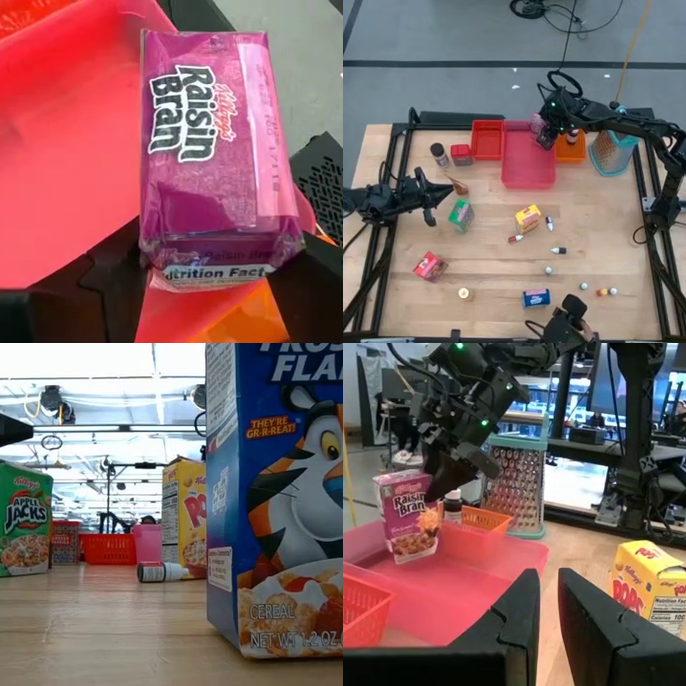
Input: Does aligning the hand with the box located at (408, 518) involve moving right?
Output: no
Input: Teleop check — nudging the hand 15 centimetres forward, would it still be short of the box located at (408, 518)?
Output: yes
